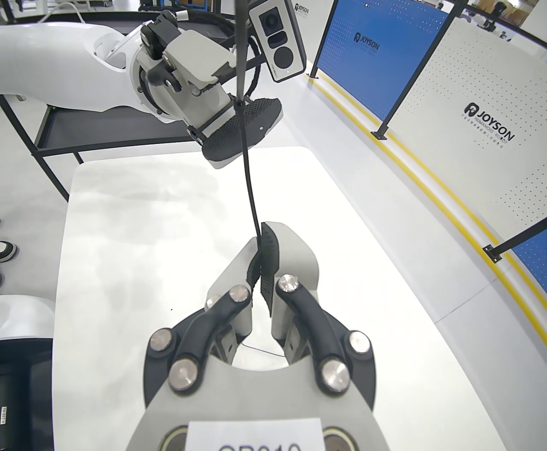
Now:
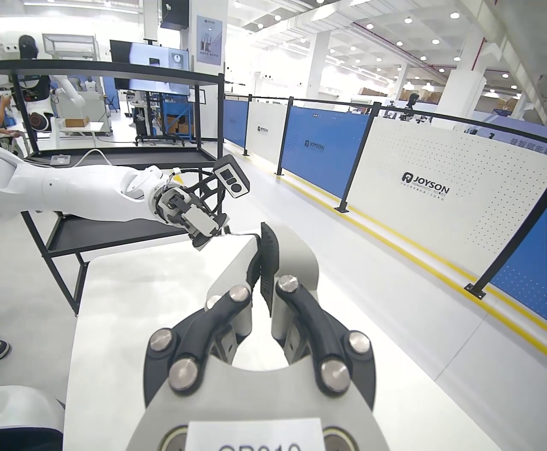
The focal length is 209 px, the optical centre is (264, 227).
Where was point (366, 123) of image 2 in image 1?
[441, 23]
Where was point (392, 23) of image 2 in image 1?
out of view
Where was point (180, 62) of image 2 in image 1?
out of view
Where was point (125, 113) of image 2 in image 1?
out of view
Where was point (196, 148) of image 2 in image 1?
[213, 19]
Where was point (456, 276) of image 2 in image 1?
[477, 232]
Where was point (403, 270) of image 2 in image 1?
[426, 215]
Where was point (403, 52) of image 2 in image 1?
out of view
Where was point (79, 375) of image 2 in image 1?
[64, 307]
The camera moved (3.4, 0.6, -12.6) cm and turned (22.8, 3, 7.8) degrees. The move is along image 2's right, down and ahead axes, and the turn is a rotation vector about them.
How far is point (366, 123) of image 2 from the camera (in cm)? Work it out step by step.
Same point in image 1: (441, 23)
Lens distortion: too large to triangulate
Estimated depth ≈ 189.8 cm
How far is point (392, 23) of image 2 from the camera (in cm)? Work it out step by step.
Same point in image 1: out of view, so can't triangulate
Estimated depth ≈ 353.9 cm
